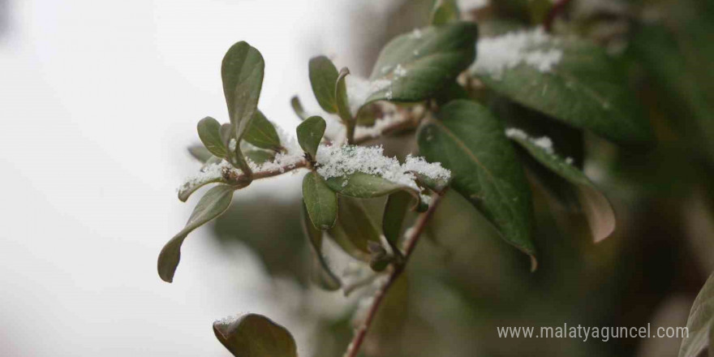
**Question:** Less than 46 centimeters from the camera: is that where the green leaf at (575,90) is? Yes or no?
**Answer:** yes

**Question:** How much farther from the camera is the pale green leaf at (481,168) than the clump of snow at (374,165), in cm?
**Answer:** It's 2.7 centimeters deeper.

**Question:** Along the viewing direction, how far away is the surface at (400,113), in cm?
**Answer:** Roughly 21.5 centimeters.

